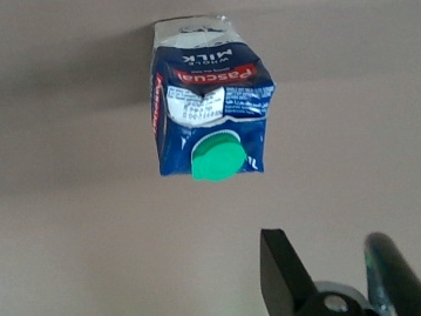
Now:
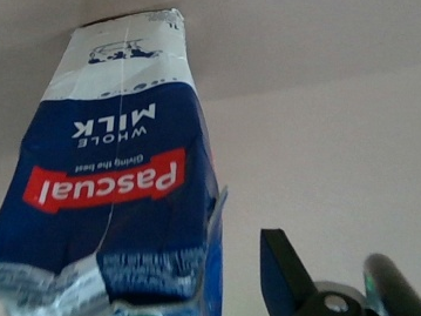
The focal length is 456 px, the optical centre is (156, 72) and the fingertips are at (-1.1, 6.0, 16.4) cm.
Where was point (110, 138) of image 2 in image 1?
[207, 62]
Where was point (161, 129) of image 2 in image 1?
[237, 58]
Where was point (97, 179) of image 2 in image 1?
[206, 75]
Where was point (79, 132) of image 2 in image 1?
[186, 60]
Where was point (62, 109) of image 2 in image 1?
[174, 51]
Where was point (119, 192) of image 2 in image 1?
[220, 79]
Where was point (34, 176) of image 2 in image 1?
[174, 72]
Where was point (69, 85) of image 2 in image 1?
[172, 41]
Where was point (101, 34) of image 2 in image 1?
[181, 22]
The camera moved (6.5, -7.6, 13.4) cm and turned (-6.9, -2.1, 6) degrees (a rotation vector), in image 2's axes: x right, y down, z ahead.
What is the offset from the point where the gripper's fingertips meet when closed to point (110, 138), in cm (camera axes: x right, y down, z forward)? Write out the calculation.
Match in image 1: (207, 62)
Lens distortion: small
Corrected for the turn = (207, 62) rotated by (6.9, 2.1, -6) degrees = (220, 0)
Shift in y = 0 − 138 = -138 px
Pixels from centre = 0 − 72 = -72 px
Depth = (focal length × move down − pixels from centre × move ahead) ÷ shift = (456 × (-7.6) − (-72) × 13.4) ÷ (-138) = (-3465.6 − (-964.8)) ÷ (-138) = -2500.8 ÷ (-138) = 18.1 cm
Right of the camera = (x − centre x) × depth ÷ focal length = (110 − 156) × 18.1 ÷ 456 = -1.8 cm
Down from the camera = (y − centre y) × depth ÷ focal length = (138 − 72) × 18.1 ÷ 456 = 2.6 cm
From the fingertips = (right, down, depth) − fingertips = (-1.8, 2.6, 18.1) − (-1.1, 6.0, 16.4) = (-0.7, -3.4, 1.7) cm
Would the fingertips close on that exact spot? no
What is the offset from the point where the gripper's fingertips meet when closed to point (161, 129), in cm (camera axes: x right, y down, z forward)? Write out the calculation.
Match in image 1: (237, 58)
Lens distortion: small
Corrected for the turn = (237, 58) rotated by (6.9, 2.1, -6) degrees = (251, -7)
Shift in y = -7 − 129 = -136 px
Pixels from centre = -7 − 72 = -79 px
Depth = (focal length × move down − pixels from centre × move ahead) ÷ shift = (456 × (-7.6) − (-79) × 13.4) ÷ (-136) = (-3465.6 − (-1058.6)) ÷ (-136) = -2407 ÷ (-136) = 17.7 cm
Right of the camera = (x − centre x) × depth ÷ focal length = (161 − 156) × 17.7 ÷ 456 = 0.2 cm
Down from the camera = (y − centre y) × depth ÷ focal length = (129 − 72) × 17.7 ÷ 456 = 2.2 cm
From the fingertips = (right, down, depth) − fingertips = (0.2, 2.2, 17.7) − (-1.1, 6.0, 16.4) = (1.3, -3.8, 1.3) cm
Would the fingertips close on that exact spot? no
